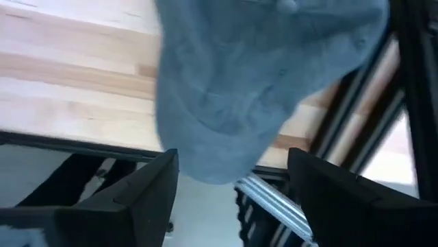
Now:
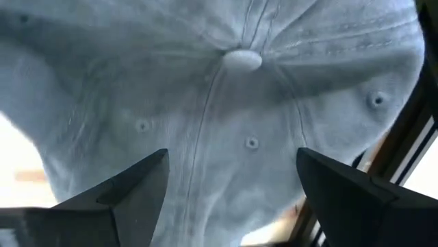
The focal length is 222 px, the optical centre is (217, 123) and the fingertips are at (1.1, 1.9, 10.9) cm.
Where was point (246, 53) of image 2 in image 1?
[290, 0]
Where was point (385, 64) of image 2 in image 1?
[367, 17]
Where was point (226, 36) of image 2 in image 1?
out of view
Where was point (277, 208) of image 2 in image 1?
[294, 106]
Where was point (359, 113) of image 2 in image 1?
[351, 48]
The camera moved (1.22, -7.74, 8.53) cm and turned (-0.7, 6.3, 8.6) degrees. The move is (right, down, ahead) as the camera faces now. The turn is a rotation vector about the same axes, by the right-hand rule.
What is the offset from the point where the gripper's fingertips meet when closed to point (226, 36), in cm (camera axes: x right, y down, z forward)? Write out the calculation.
In image 1: out of view, so can't triangulate
Depth by eye ≈ 10.3 cm
Right of the camera = (x - centre x) · depth / focal length = (226 - 217) · 10.3 / 222 = 0.4 cm
Down from the camera = (y - centre y) · depth / focal length = (36 - 123) · 10.3 / 222 = -4.0 cm
Offset = (right, down, depth) - fingertips = (0.4, -4.0, 10.3) - (1.1, 1.9, 10.9) = (-0.7, -5.9, -0.6) cm
Is that point where the fingertips would close? no
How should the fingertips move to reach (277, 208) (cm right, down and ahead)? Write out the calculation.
In image 1: (294, 106)
Lens distortion: small
Without the rotation = (294, 106) rotated by (0.7, -6.3, -8.6) degrees = (264, 95)
Parallax in y = 95 - 208 = -113 px
Pixels from centre = 95 - 123 = -28 px
Depth = (focal length · move down - pixels from centre · move ahead) / parallax = (222 · (-7.74) - (-28) · 8.53) / (-113) = (-1718.28 - (-238.84)) / (-113) = -1479.44 / (-113) = 13.1 cm
Right of the camera = (x - centre x) · depth / focal length = (277 - 217) · 13.1 / 222 = 3.5 cm
Down from the camera = (y - centre y) · depth / focal length = (208 - 123) · 13.1 / 222 = 5.0 cm
Offset = (right, down, depth) - fingertips = (3.5, 5.0, 13.1) - (1.1, 1.9, 10.9) = (2.4, 3.1, 2.2) cm
Is that point where the fingertips would close? no
